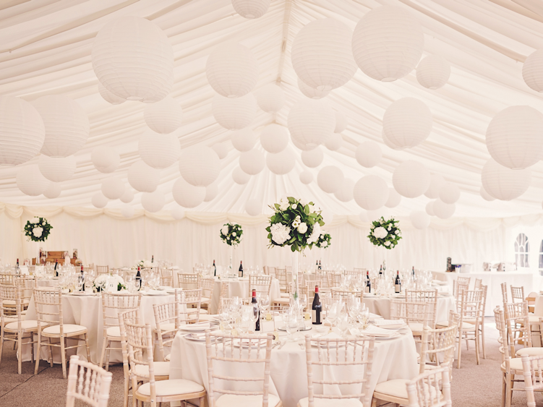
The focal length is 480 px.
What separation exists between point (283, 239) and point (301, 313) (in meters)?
0.90

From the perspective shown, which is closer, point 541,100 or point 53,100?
point 53,100

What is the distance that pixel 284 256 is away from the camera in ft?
48.4

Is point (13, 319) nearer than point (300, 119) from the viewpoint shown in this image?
No

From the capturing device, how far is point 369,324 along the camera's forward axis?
4.58m

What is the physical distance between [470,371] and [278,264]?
28.9ft

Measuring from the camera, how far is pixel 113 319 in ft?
21.0

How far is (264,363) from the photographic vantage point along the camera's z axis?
3459mm

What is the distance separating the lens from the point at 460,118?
20.8ft

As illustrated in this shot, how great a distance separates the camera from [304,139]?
15.7ft

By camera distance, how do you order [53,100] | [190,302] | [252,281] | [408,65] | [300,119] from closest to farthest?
[408,65] → [53,100] → [300,119] → [190,302] → [252,281]

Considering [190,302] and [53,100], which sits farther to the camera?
[190,302]

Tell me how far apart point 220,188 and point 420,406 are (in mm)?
10946

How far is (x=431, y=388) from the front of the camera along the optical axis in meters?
2.48

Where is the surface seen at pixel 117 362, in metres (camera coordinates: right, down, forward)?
(-2.07, 2.14, 6.61)

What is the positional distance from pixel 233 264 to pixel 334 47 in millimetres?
11708

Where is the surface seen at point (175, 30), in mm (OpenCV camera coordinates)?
(-1018, -1842, 5176)

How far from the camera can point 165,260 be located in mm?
14317

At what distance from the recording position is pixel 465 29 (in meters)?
4.24

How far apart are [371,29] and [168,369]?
10.8 ft

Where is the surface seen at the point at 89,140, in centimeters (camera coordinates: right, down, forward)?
(-278, -96, 752)

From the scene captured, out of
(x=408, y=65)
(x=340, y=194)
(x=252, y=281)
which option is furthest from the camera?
(x=252, y=281)

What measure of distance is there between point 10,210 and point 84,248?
229 cm
